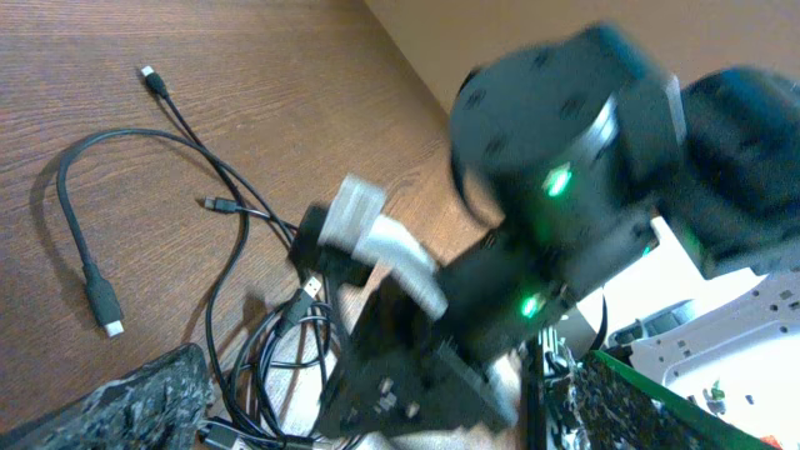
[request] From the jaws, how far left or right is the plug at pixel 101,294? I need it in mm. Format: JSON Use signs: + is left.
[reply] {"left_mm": 164}
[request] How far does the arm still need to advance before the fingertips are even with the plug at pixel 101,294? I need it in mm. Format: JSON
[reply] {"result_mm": 111}
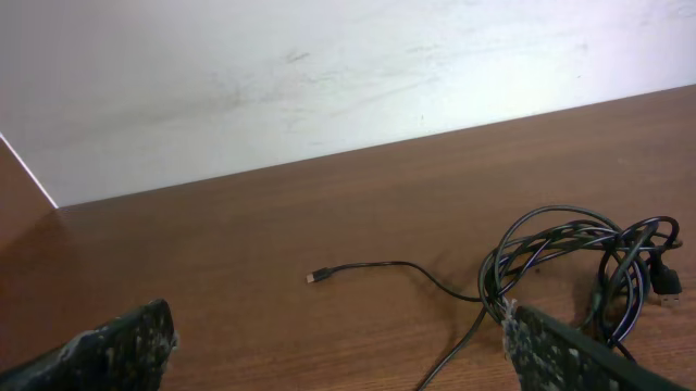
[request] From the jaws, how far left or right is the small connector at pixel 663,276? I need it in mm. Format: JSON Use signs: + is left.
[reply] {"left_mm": -234}
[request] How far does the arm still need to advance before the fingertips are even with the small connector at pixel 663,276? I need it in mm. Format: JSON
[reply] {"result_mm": 136}
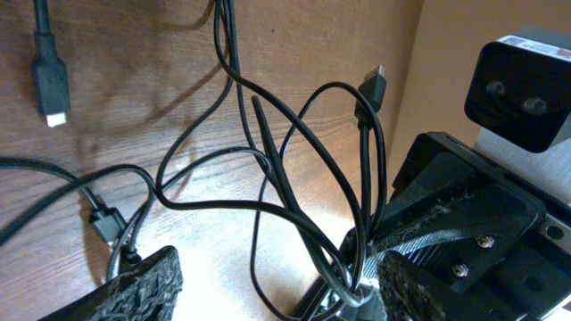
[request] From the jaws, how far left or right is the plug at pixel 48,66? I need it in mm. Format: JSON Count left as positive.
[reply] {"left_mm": 101}
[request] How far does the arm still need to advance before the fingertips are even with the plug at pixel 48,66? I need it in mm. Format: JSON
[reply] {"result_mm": 57}
